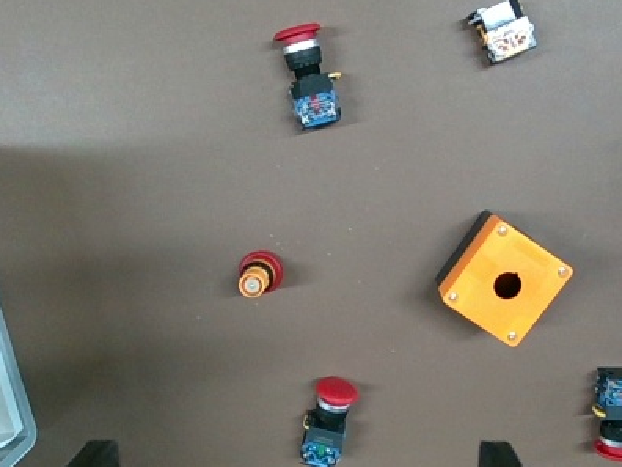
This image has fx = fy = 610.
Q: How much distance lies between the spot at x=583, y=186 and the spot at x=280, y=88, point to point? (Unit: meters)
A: Roughly 0.267 m in a straight line.
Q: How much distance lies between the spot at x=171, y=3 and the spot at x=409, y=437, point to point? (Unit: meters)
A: Roughly 0.431 m in a straight line.
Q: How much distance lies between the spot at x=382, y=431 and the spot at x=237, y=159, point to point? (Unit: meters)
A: Roughly 0.281 m in a straight line.
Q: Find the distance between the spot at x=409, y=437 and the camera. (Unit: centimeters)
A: I'd estimate 55.8 cm.
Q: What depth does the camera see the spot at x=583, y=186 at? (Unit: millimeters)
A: I'd estimate 501 mm.
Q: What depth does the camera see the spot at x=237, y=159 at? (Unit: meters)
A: 0.523 m.
